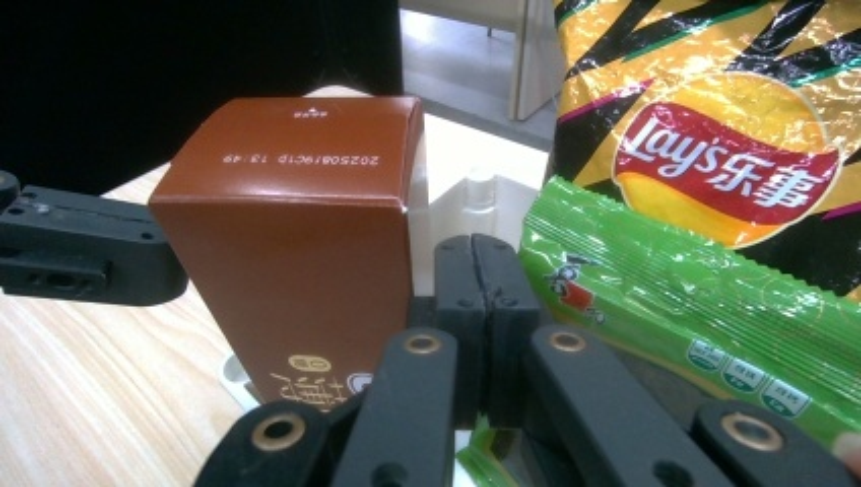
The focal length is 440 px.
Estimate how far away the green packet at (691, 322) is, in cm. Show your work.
Physical size ≈ 3.8 cm
Endpoints: (672, 367), (724, 251)
Size in pixels = √((724 − 672)² + (367 − 251)²) = 127 px
Distance from the camera = focal length × physical size ÷ size in pixels = 440 × 3.8 ÷ 127 = 13.2 cm
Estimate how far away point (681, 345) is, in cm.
12.8
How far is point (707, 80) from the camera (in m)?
0.139
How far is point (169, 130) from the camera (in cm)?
104.4
